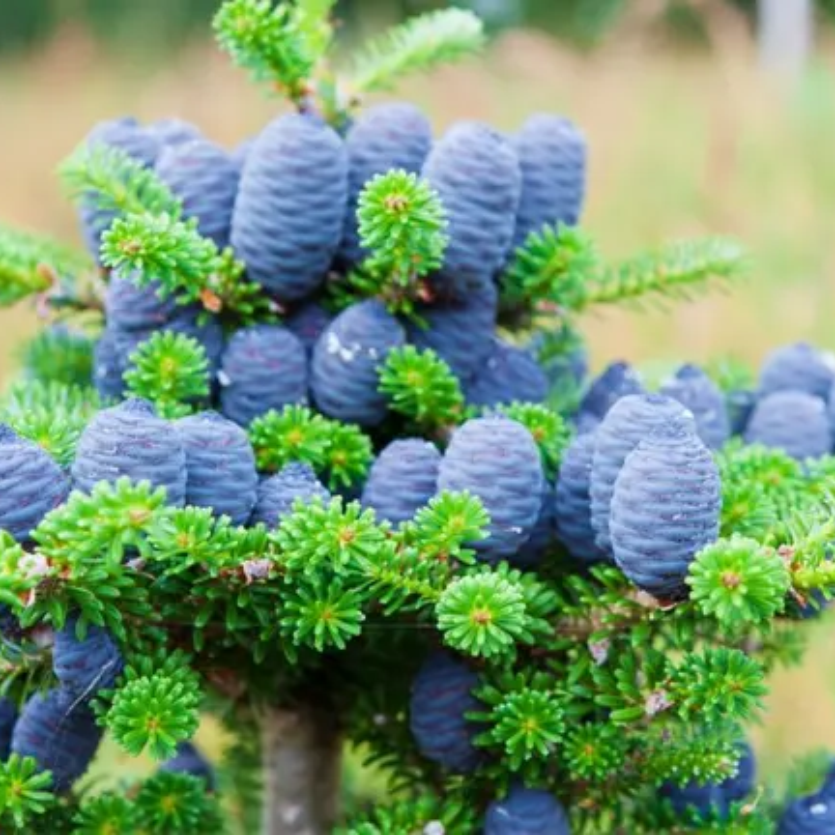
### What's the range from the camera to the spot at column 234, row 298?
I'd say 66.3 cm.

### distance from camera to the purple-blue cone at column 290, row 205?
It's roughly 64.9 cm from the lens.

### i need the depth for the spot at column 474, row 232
65.6 cm from the camera.

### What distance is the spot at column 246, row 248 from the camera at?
I'd estimate 65.9 cm.

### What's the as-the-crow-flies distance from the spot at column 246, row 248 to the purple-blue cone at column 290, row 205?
2.1 cm or so.

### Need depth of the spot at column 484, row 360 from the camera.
I'd say 69.3 cm.

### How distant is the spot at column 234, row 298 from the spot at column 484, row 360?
Close to 8.5 cm.

